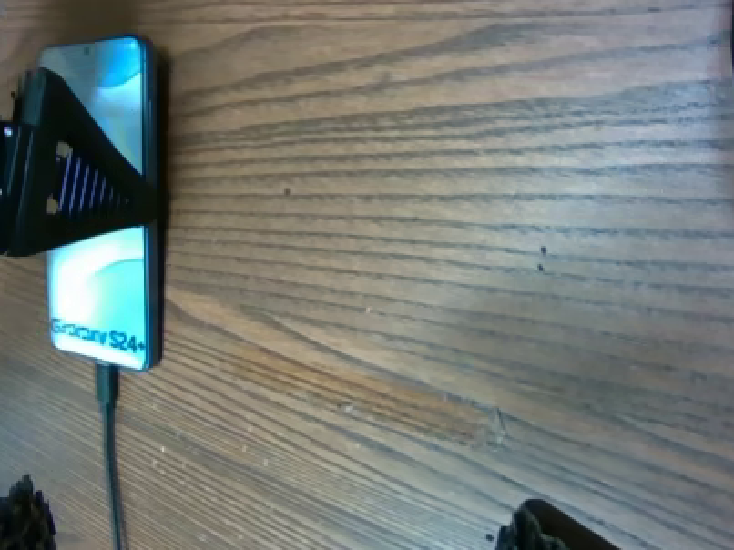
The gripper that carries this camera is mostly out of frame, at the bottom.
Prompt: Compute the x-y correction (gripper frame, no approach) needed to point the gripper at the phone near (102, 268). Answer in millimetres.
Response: Move the gripper 96 mm to the left and 32 mm down.

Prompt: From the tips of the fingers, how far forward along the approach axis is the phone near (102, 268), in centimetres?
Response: Around 20.4 cm to go.

